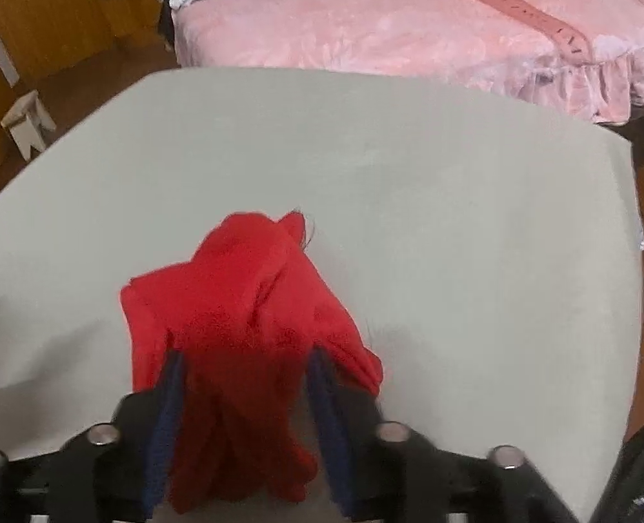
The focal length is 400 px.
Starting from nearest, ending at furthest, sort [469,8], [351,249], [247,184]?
[351,249]
[247,184]
[469,8]

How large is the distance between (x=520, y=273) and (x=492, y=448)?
3.68 inches

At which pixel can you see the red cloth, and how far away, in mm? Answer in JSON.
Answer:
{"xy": [246, 334], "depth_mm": 128}

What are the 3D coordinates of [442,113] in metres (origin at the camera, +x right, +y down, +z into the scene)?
(0.103, -0.119, 0.301)

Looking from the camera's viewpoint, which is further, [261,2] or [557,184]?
[261,2]

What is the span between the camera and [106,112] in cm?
41.9

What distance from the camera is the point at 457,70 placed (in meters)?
0.535

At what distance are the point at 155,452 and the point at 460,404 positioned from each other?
128 mm

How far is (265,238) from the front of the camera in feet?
0.515

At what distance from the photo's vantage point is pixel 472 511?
7.1cm

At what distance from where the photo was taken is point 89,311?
0.700ft

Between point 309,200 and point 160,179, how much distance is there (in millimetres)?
130

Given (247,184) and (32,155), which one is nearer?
(247,184)

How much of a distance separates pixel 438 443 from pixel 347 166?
0.616 ft

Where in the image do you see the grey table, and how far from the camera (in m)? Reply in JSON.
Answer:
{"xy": [440, 179], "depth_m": 0.249}

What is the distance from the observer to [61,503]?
4.8 cm

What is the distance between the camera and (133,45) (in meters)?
2.517

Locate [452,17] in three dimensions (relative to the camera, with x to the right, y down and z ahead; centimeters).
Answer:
(26.8, -45.1, 62.2)

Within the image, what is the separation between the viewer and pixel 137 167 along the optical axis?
12.28 inches
